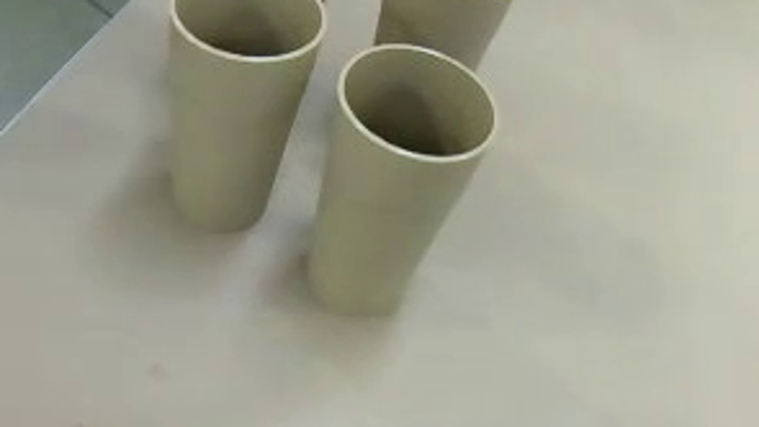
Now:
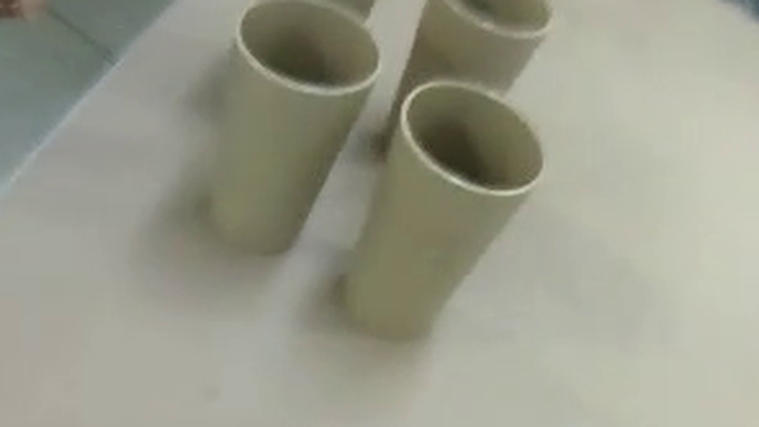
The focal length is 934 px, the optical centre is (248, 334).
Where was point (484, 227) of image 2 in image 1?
[439, 197]
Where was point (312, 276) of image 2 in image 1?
[273, 252]
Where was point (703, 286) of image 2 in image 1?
[707, 259]
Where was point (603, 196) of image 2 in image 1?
[599, 166]
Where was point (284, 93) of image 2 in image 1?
[219, 64]
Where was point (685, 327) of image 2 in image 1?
[684, 303]
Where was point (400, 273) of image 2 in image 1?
[352, 249]
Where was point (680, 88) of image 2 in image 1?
[692, 52]
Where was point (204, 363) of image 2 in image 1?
[155, 345]
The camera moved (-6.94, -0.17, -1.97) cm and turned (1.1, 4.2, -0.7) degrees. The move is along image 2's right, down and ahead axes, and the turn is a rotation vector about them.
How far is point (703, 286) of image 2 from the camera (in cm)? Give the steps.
Same point in image 1: (707, 259)
Lens distortion: too large to triangulate
Estimated depth ~ 70.8 cm
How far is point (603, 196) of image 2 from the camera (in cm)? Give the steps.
Same point in image 1: (599, 166)
Lens distortion: too large to triangulate
Estimated depth ~ 73.9 cm
